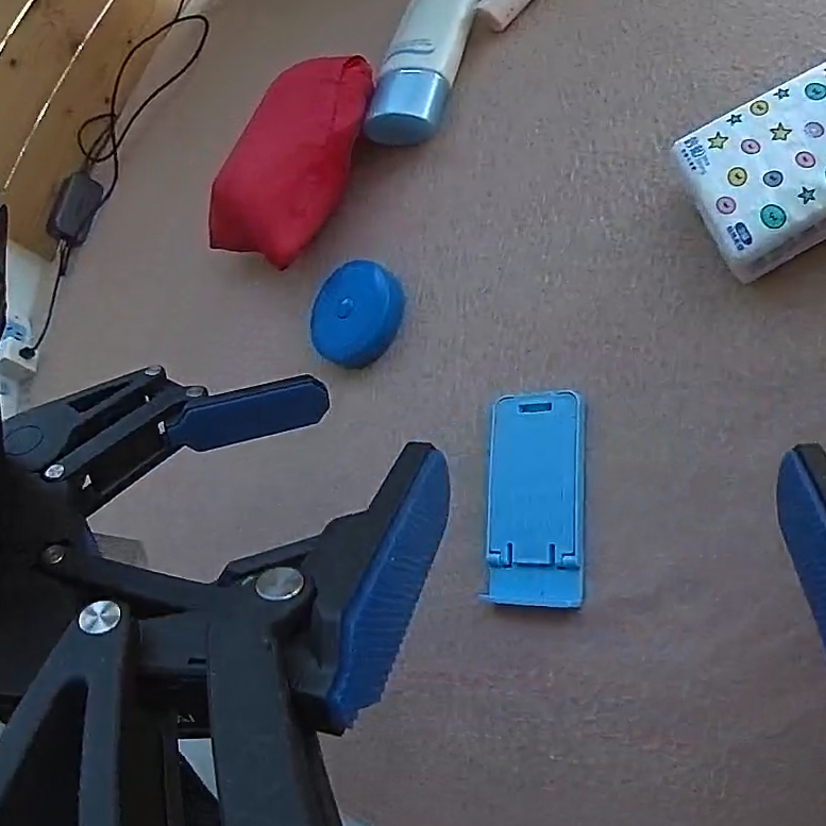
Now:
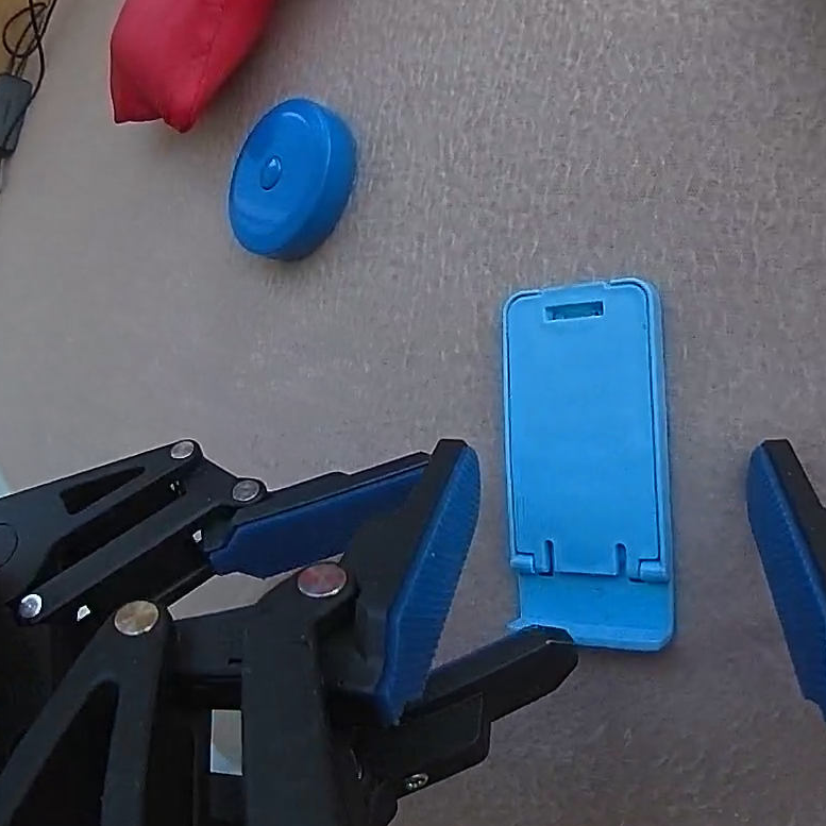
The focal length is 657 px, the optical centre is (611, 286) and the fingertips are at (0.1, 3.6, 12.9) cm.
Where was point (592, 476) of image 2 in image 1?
[537, 504]
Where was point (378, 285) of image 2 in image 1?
[414, 388]
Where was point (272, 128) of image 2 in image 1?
[346, 276]
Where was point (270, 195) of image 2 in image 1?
[343, 322]
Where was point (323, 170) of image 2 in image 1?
[382, 311]
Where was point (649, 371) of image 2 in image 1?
[575, 444]
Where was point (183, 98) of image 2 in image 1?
[283, 246]
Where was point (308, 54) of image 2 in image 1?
[372, 227]
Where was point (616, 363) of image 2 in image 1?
[556, 438]
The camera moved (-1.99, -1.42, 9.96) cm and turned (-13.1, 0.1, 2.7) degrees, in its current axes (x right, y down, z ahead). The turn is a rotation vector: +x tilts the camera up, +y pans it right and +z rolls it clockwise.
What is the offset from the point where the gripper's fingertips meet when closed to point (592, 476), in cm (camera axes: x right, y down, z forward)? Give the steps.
In image 1: (537, 504)
Lens distortion: too large to triangulate
Depth by eye ≈ 13.4 cm
Right of the camera = (x − centre x) × depth / focal length = (592 − 611) × 13.4 / 657 = -0.4 cm
Down from the camera = (y − centre y) × depth / focal length = (476 − 286) × 13.4 / 657 = 3.9 cm
Offset = (right, down, depth) − fingertips = (-0.4, 3.9, 13.4) − (0.1, 3.6, 12.9) = (-0.5, 0.3, 0.5) cm
Would closing now pinch that exact spot? yes
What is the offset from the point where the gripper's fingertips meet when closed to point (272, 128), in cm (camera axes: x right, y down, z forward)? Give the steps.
In image 1: (346, 276)
Lens distortion: too large to triangulate
Depth by eye ≈ 18.3 cm
Right of the camera ≈ -10.7 cm
Down from the camera ≈ -5.0 cm
Offset = (right, down, depth) − fingertips = (-10.7, -5.0, 18.3) − (0.1, 3.6, 12.9) = (-10.8, -8.6, 5.4) cm
Would closing now pinch that exact spot? no
